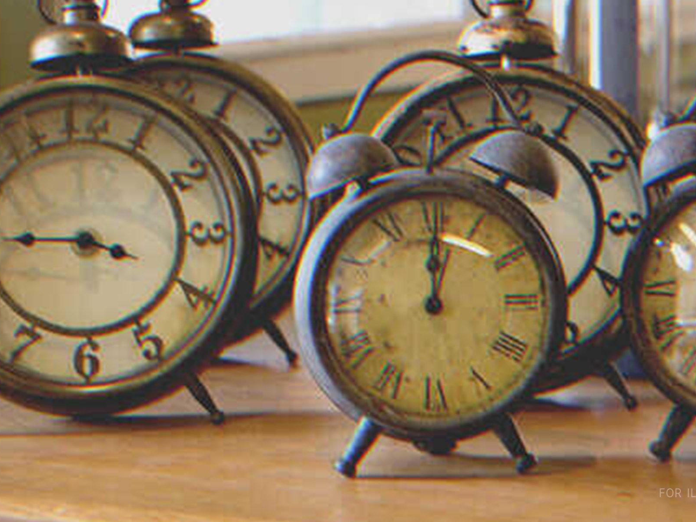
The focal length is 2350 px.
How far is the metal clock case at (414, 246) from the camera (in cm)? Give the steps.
Edge pixels: (425, 50), (438, 455)
Real size ≈ 16.9 cm
Apparent size = √((438 − 425)² + (455 − 50)²) = 405 px
Depth = focal length × real size / apparent size = 2350 × 16.9 / 405 = 98.1 cm
